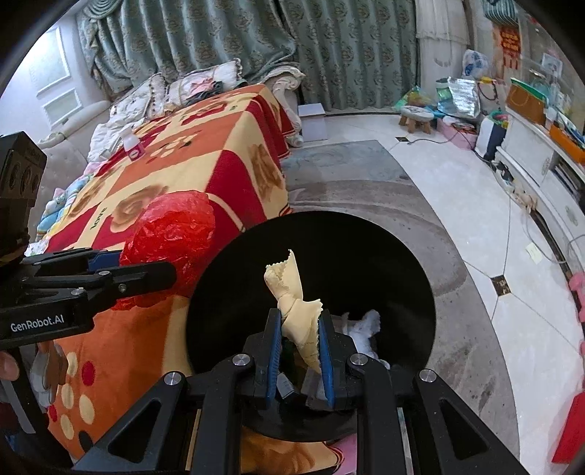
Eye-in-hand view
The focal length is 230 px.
the bin seen at (421, 292) distance to camera	0.162 metres.
the cream wrapper seen at (294, 307) distance to camera	0.116 metres.
the spot at pixel (299, 110) distance to camera	1.290 metres.
